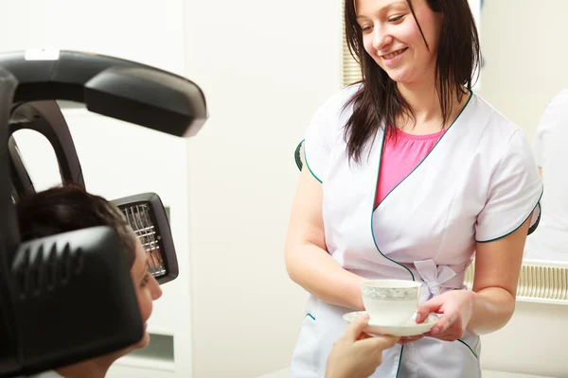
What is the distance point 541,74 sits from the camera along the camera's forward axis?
2.02 metres

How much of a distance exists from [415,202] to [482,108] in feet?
0.77

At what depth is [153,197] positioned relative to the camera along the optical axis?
899mm

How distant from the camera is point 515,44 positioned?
2.06m

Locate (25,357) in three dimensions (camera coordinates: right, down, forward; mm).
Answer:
(-199, 130, 555)

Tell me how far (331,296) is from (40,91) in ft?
2.67

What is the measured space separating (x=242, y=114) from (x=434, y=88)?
4.10ft

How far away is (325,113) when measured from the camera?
59.3 inches

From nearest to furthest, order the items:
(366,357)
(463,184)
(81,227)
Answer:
(81,227) < (366,357) < (463,184)

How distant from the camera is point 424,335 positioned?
117 centimetres

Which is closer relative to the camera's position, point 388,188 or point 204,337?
point 388,188

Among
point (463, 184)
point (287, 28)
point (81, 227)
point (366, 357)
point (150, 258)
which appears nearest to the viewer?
point (81, 227)

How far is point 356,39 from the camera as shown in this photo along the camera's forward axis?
1465 mm

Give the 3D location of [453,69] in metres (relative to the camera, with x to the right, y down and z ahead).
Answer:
(0.33, -0.23, 1.38)

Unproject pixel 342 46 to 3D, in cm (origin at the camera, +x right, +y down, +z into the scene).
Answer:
(19, -47, 236)

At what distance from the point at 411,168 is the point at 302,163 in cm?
26

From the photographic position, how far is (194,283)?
2691mm

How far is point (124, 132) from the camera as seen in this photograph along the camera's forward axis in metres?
2.73

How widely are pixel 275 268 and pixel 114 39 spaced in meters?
1.06

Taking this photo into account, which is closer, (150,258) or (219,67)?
(150,258)

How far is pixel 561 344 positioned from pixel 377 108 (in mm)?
1043

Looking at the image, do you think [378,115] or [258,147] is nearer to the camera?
[378,115]

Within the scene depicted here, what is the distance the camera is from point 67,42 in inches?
109
